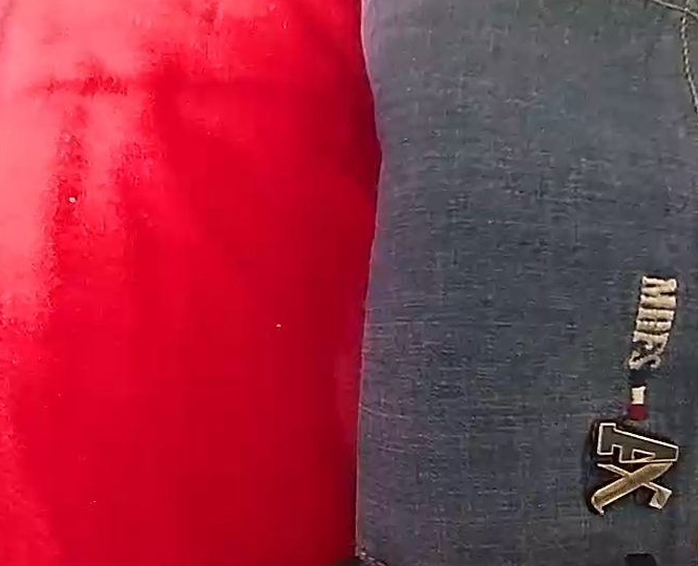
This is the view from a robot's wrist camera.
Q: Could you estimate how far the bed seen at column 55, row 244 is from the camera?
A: 14.9 centimetres
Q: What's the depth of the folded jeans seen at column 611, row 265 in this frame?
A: 11.6 centimetres
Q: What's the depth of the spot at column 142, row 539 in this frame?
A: 12.8 centimetres
